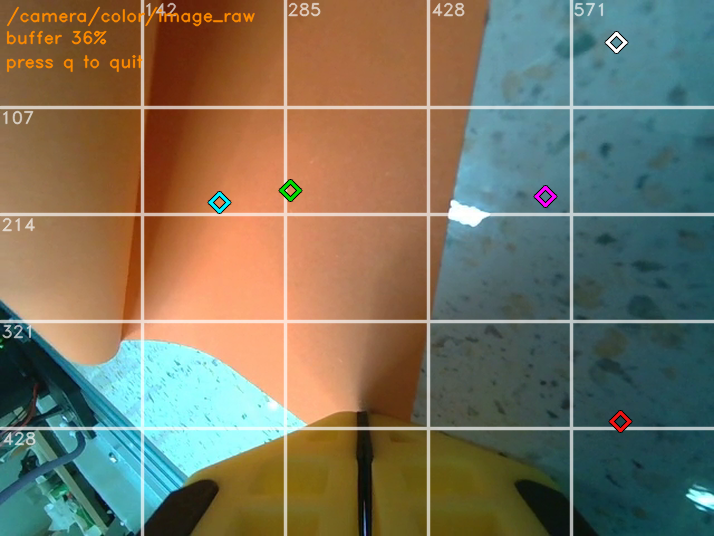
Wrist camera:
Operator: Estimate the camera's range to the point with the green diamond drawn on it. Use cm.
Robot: About 7.3cm.
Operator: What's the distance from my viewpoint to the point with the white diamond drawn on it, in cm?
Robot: About 3.8cm.
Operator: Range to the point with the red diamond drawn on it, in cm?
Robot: About 5.5cm.
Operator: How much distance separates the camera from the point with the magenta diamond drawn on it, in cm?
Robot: About 4.8cm.
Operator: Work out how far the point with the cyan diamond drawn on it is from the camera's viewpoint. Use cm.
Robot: About 8.8cm.
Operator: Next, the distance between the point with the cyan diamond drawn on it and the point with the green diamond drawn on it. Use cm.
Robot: About 2.2cm.
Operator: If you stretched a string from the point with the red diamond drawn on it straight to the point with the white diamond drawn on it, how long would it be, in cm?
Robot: About 4.4cm.
